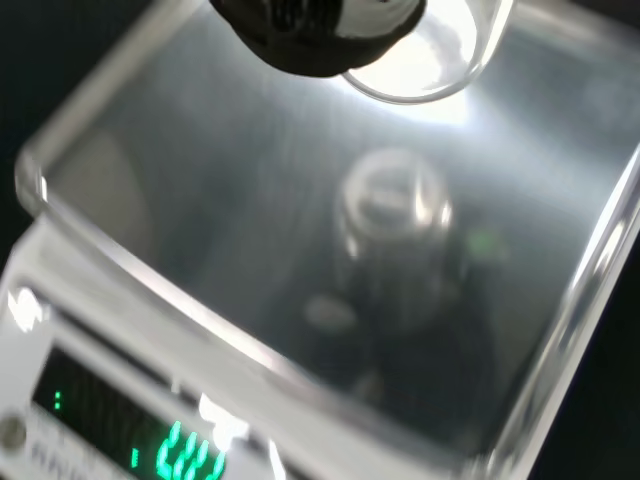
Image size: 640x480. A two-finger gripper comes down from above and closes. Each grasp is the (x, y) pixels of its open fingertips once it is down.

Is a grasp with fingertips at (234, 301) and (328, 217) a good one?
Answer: No

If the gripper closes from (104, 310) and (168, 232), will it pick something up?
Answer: Yes

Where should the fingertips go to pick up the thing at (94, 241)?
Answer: [[130, 320], [187, 258]]

